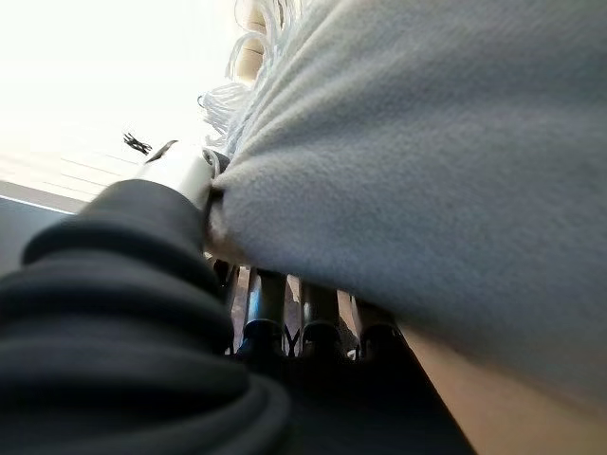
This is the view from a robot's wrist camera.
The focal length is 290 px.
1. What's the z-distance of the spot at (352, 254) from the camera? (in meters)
~0.071m.
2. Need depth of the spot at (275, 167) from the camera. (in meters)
~0.078m.
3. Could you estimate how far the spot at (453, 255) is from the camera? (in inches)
~2.5in.
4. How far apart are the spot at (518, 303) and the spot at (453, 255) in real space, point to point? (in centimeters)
~1.6cm.
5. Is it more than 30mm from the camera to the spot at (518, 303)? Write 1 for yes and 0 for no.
1
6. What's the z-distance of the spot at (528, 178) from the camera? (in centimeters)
~5.8cm.
